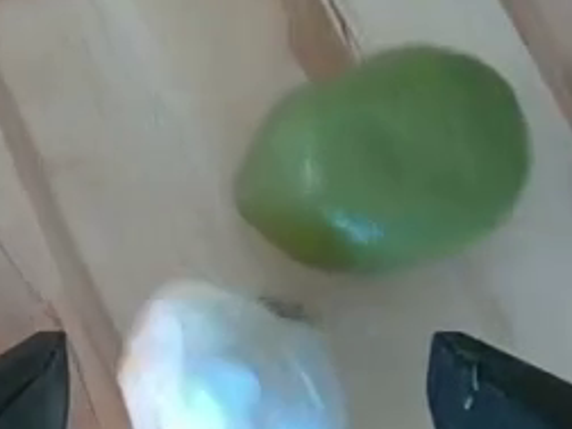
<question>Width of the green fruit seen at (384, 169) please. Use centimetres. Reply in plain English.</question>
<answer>In reality, the green fruit seen at (384, 169) is 3.9 centimetres wide.</answer>
